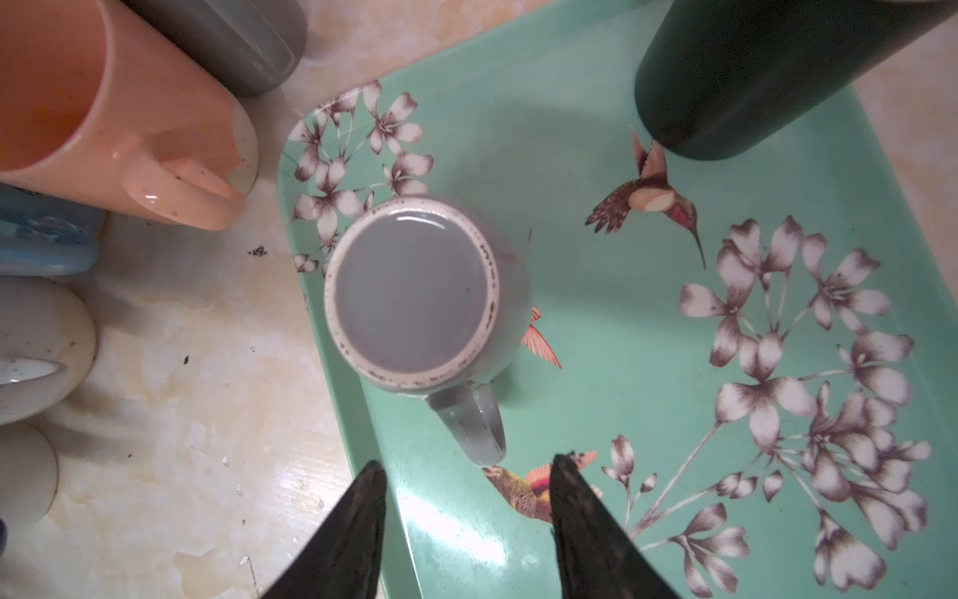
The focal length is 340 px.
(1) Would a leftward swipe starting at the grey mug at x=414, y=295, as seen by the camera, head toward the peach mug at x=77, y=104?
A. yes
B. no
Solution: A.
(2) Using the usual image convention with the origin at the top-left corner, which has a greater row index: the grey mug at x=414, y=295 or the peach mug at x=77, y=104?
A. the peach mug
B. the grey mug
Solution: B.
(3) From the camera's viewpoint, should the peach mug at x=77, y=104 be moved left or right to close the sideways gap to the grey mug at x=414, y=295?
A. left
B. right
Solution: B.
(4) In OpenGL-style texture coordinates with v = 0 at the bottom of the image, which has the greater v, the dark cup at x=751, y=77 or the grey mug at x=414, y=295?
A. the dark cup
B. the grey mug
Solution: A.
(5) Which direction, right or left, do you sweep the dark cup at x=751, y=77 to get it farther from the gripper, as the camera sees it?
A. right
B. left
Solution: A.
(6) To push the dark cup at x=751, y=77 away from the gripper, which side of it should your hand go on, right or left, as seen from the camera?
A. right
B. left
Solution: B.
